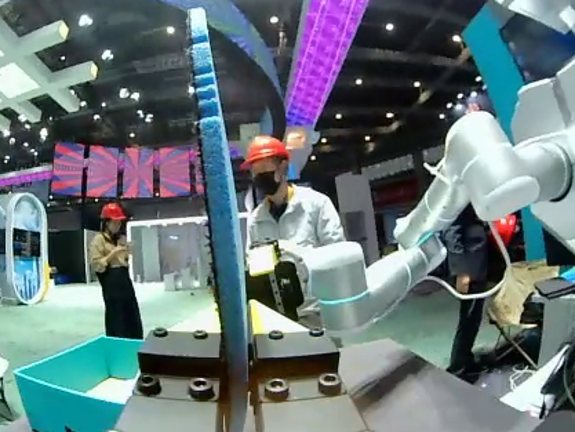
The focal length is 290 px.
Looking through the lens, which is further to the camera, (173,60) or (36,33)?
(173,60)

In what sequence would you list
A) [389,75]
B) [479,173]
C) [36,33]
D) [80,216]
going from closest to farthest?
[479,173]
[36,33]
[389,75]
[80,216]

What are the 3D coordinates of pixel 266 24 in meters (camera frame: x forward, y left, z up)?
(4.080, 0.263, 3.161)

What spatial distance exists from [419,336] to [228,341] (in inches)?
124.96

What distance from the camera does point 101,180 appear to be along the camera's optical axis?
20.163 feet

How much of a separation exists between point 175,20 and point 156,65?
1121 millimetres

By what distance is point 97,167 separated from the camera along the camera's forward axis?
20.121ft

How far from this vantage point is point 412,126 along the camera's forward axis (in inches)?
274.18

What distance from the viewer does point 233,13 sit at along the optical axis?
11.249 ft

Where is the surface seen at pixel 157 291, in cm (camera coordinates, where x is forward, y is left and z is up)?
(625.7, 300.8, -184.2)

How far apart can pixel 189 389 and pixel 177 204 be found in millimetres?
7255

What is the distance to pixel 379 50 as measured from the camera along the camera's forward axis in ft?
15.127

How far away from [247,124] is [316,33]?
3.337 m

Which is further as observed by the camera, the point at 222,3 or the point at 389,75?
the point at 389,75

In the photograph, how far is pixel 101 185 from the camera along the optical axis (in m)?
6.129

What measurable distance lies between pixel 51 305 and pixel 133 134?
4434 millimetres

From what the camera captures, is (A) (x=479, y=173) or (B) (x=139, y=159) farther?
(B) (x=139, y=159)

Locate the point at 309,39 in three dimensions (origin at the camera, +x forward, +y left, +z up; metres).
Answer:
(3.809, -0.398, 2.628)

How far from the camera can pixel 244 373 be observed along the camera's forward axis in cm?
7.6

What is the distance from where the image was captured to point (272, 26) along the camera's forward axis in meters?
4.150

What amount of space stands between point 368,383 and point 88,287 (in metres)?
7.146

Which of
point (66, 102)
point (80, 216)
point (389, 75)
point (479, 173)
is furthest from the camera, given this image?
point (80, 216)

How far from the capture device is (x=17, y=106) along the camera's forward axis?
3.622 metres
